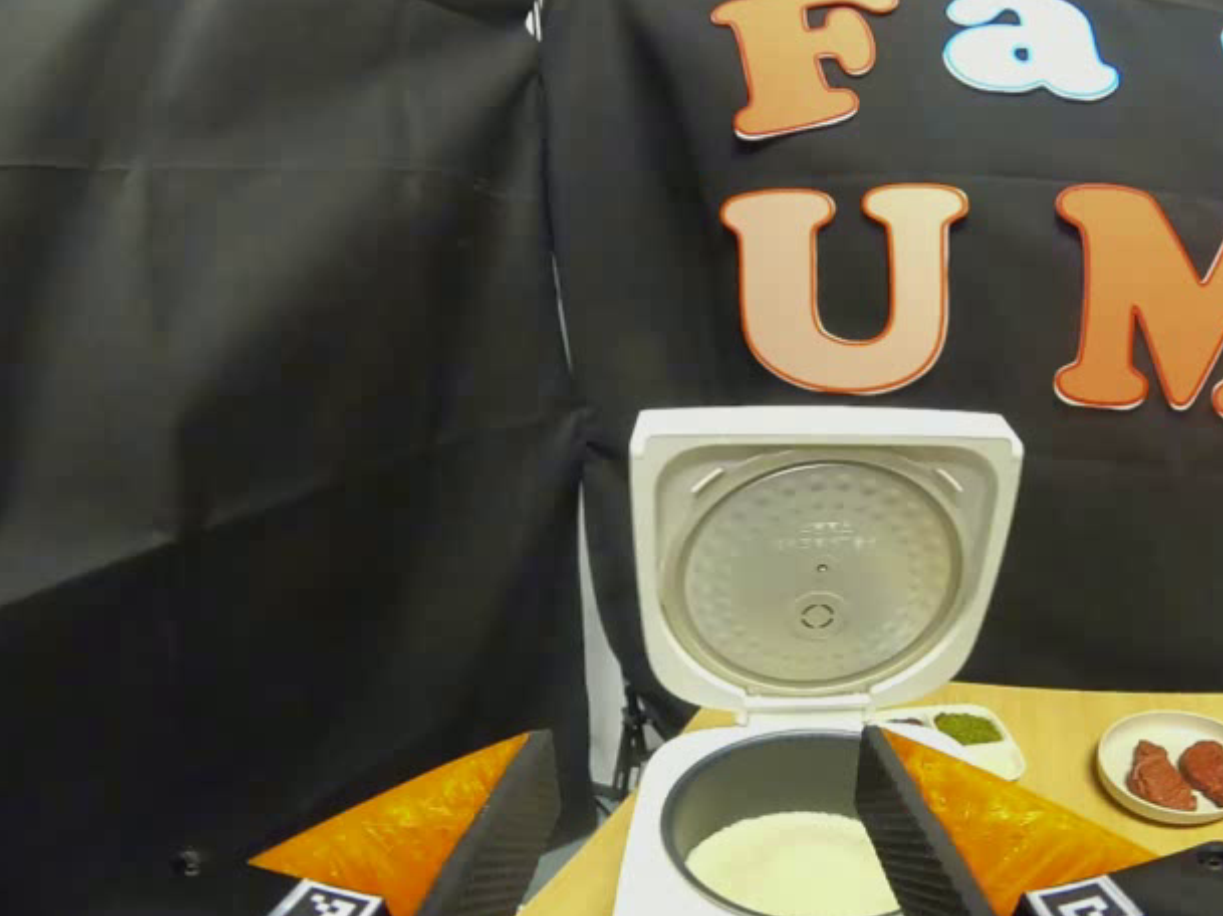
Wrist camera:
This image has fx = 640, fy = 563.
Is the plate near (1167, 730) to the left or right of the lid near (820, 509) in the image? right
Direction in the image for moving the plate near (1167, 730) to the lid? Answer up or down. up
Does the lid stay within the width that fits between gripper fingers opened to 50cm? Yes
